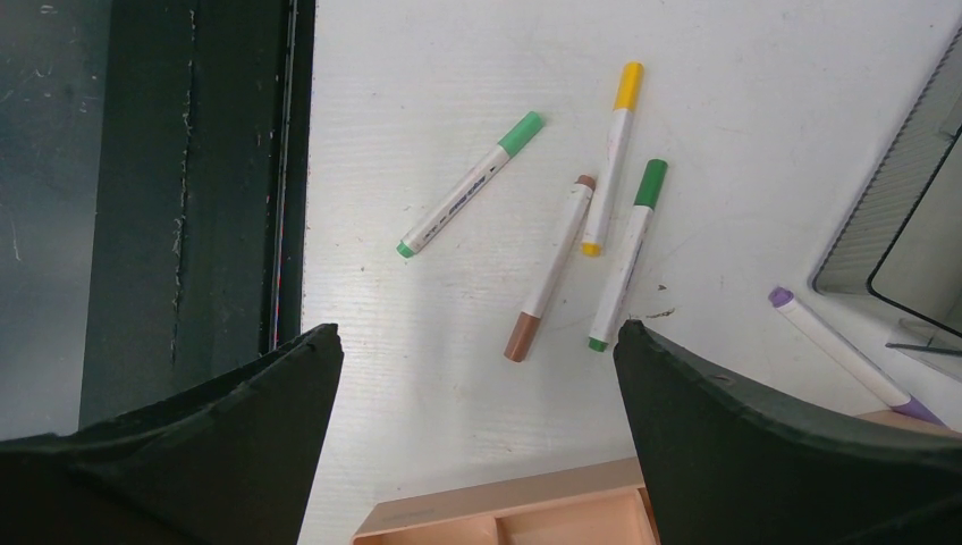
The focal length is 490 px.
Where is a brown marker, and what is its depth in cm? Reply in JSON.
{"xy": [579, 193], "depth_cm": 30.0}
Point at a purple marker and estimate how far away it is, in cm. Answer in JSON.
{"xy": [903, 403], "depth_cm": 28.6}
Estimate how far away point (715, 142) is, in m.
0.305
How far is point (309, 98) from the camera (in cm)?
33.2
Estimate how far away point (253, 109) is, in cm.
33.5
